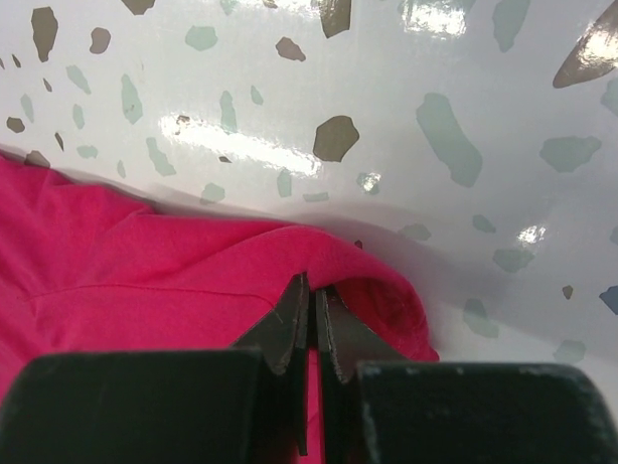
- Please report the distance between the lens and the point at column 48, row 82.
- It's 0.186 meters away.
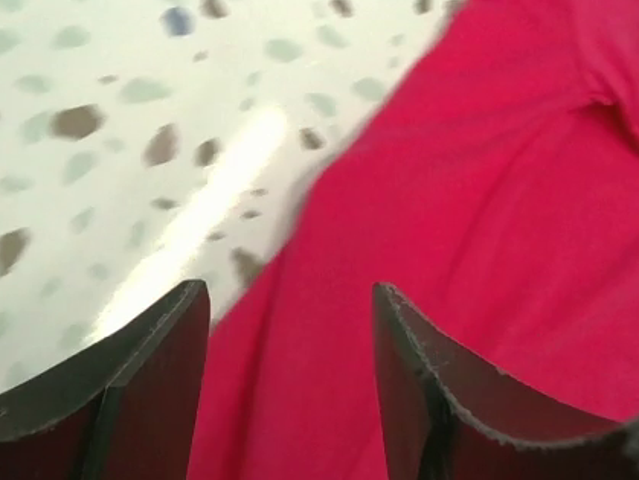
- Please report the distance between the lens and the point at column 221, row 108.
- It's 0.282 meters away.
